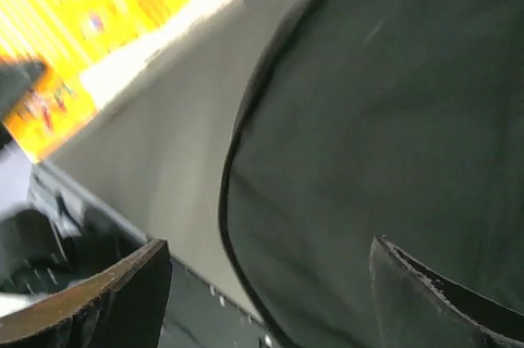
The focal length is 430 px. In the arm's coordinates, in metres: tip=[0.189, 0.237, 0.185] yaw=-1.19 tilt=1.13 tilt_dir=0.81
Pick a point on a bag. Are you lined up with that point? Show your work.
Bag: pixel (436, 107)
Where the gripper would land if it went straight down: (414, 241)
Gap right in the picture ≈ 0.016 m
Gap up in the picture ≈ 0.074 m
Picture right, in the arm's axes = (cos(yaw), sin(yaw)) = (cos(-1.19), sin(-1.19)) = (0.372, -0.928)
Picture up, in the arm's axes = (-sin(yaw), cos(yaw)) = (0.928, 0.372)
Move = gap right × picture right + gap up × picture up = 0.016 × (0.372, -0.928) + 0.074 × (0.928, 0.372) = (0.075, 0.013) m
Goal = tip + move = (0.189, 0.237) + (0.075, 0.013) = (0.264, 0.250) m
Distance to move = √(0.075² + 0.013²) = 0.076 m
Lined up (within 0.02 m)? 0.076 ≥ 0.02, so no
